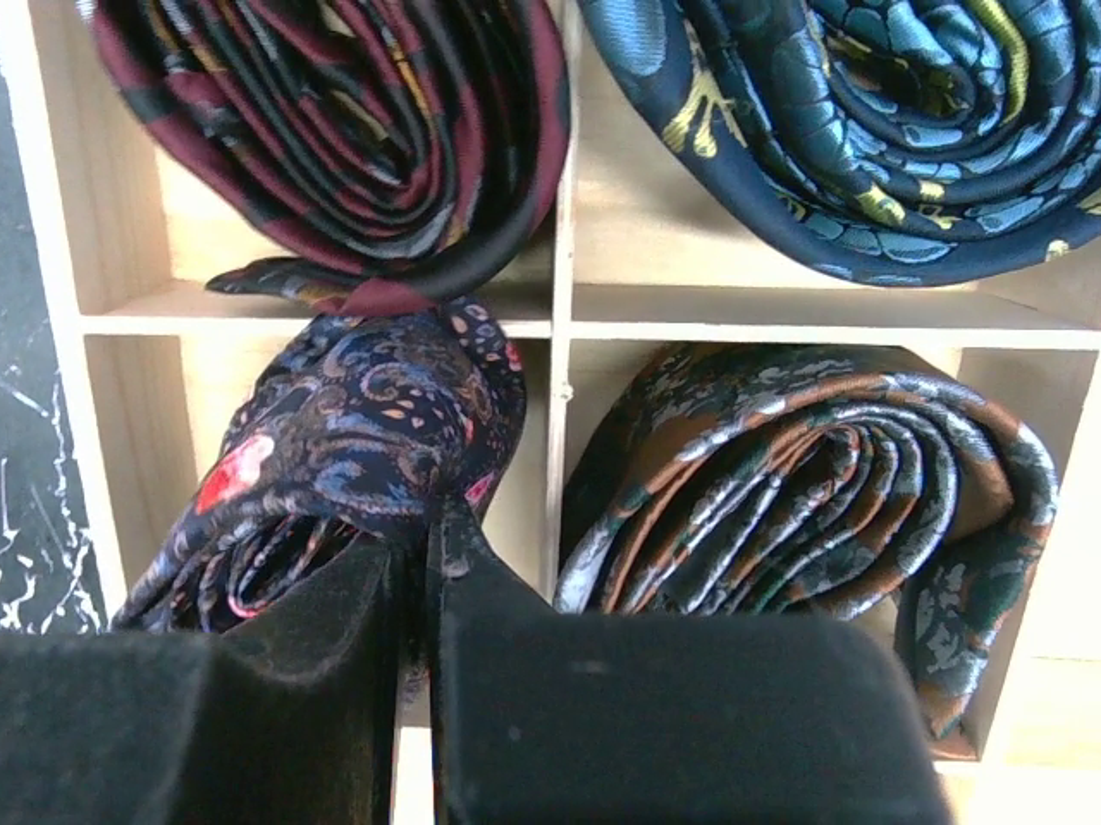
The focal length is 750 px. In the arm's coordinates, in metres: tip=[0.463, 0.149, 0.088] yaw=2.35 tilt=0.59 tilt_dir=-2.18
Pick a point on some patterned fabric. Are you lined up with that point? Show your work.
Patterned fabric: at (928, 138)
Spot straight below the gripper: (457, 413)
Gap right in the picture ≈ 0.095 m
Gap up in the picture ≈ 0.071 m
Picture right, in the arm's axes = (cos(yaw), sin(yaw)) = (cos(2.35), sin(2.35)) = (-0.703, 0.711)
Picture up, in the arm's axes = (-sin(yaw), cos(yaw)) = (-0.711, -0.703)
Move = gap right · picture right + gap up · picture up = 0.095 · (-0.703, 0.711) + 0.071 · (-0.711, -0.703) = (-0.117, 0.018) m
Goal = tip + move = (0.463, 0.149) + (-0.117, 0.018) = (0.346, 0.167) m
Length of the move = √((-0.117)² + 0.018²) = 0.118 m
Lined up (within 0.02 m)? 0.118 ≥ 0.02, so no
